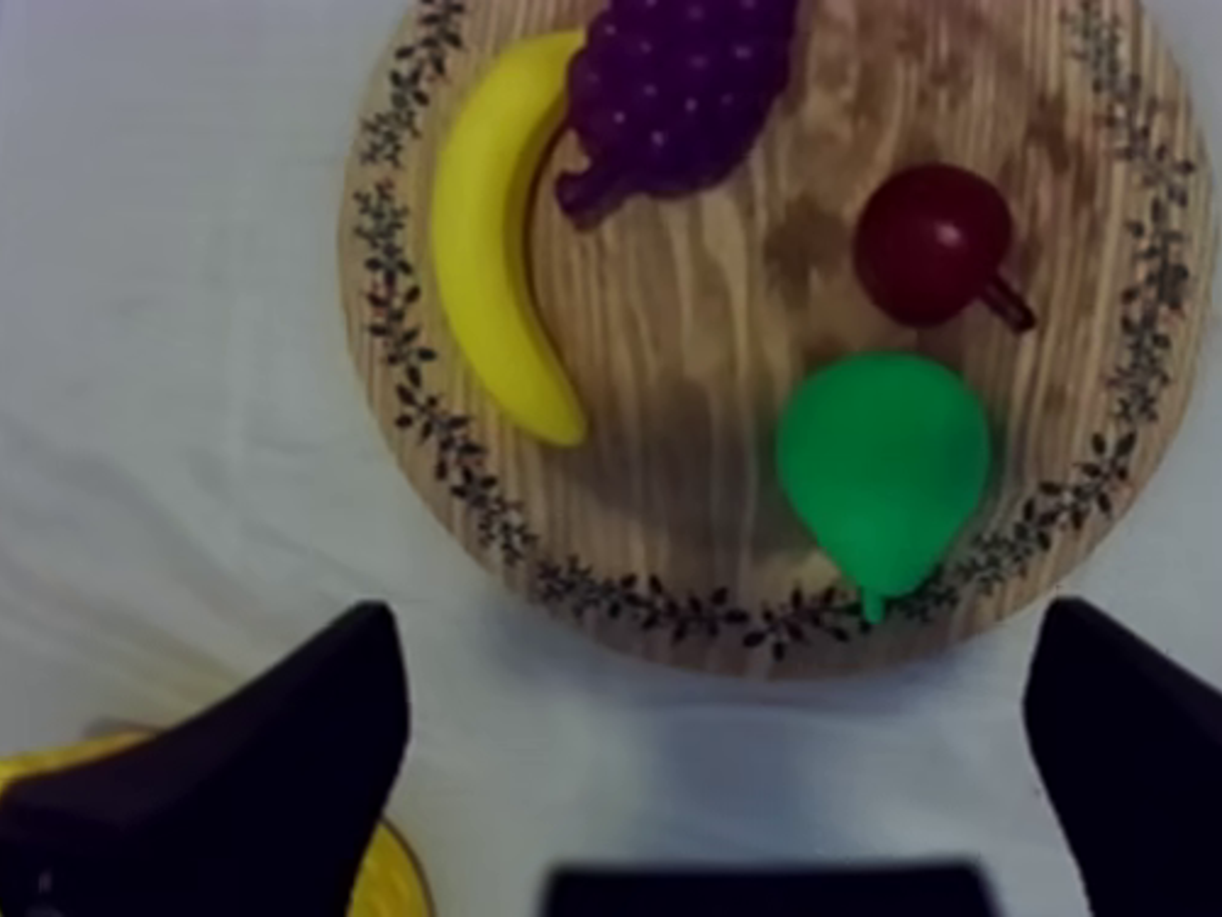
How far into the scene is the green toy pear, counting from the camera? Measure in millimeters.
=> It's roughly 296 mm from the lens.
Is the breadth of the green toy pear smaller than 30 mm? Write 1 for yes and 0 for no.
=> 0
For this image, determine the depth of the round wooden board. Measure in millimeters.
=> 347 mm, roughly.
